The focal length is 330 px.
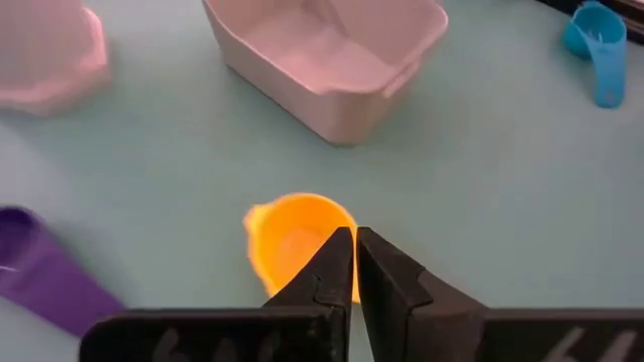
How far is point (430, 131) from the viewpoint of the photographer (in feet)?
1.039

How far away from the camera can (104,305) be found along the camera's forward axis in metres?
0.213

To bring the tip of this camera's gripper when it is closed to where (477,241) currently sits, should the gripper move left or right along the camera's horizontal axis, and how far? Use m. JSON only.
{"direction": "right", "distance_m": 0.116}

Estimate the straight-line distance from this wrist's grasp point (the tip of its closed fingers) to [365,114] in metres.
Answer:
0.169

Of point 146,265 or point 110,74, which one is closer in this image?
point 146,265

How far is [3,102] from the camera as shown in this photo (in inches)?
10.59

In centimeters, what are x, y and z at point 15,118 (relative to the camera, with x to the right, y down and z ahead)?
(-27.2, -5.8, 28.4)

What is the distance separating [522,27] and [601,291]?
0.320 metres

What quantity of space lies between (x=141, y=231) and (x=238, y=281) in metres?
0.086

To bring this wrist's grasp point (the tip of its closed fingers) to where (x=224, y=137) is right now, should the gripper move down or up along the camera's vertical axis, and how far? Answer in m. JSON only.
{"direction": "up", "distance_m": 0.062}

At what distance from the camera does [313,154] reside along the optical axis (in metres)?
0.293

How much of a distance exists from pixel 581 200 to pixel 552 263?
0.246 feet

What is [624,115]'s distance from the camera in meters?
0.348

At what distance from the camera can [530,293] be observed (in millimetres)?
252

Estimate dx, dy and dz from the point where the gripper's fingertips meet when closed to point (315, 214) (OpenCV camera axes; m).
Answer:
(-0.017, 0.003, 0.130)

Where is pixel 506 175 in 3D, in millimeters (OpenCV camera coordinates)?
(169, -8, 300)

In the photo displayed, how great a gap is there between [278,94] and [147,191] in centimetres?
13.8

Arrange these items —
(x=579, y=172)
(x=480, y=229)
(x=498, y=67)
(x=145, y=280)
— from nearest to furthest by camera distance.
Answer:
(x=145, y=280), (x=480, y=229), (x=579, y=172), (x=498, y=67)

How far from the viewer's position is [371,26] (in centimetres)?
33.7

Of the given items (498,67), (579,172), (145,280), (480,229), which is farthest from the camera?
(498,67)

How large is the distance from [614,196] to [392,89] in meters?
0.235

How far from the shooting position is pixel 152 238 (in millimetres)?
247

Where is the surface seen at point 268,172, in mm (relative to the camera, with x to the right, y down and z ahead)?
(-49, -10, 281)

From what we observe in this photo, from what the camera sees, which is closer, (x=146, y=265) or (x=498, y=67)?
(x=146, y=265)

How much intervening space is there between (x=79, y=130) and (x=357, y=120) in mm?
243

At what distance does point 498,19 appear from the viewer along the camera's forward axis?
0.408 metres
